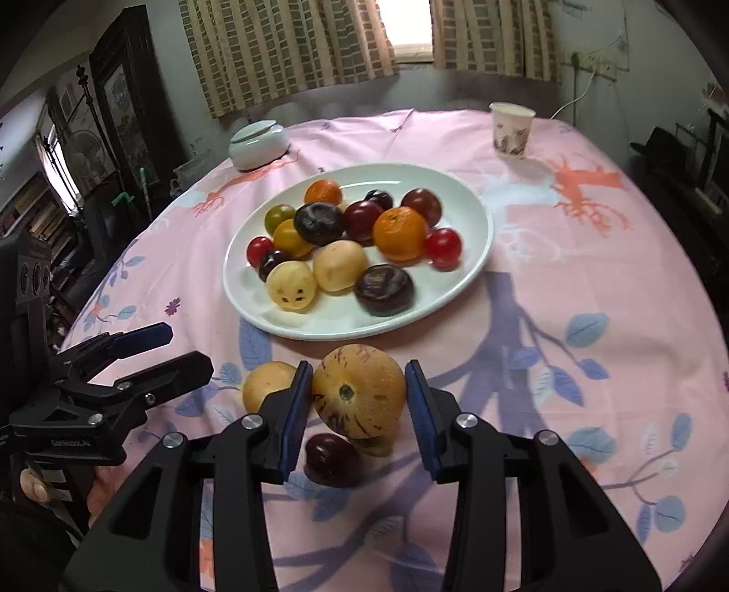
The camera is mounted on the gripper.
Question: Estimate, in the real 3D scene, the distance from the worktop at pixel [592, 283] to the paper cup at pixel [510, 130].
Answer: 28 centimeters

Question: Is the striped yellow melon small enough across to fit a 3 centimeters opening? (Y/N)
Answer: N

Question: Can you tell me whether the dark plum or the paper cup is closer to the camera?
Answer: the dark plum

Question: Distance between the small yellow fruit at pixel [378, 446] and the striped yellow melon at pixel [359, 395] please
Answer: 6 centimeters

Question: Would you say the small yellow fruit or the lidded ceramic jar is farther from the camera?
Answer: the lidded ceramic jar

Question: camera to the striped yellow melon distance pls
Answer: 11 centimeters

